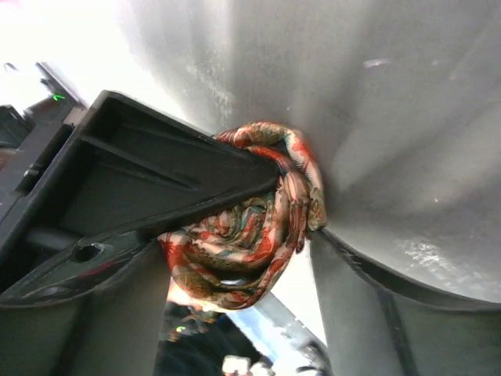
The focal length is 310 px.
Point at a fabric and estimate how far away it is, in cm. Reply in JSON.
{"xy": [227, 258], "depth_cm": 11.3}
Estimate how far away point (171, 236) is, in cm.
11.7
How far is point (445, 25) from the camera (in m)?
0.061
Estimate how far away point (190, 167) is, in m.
0.125
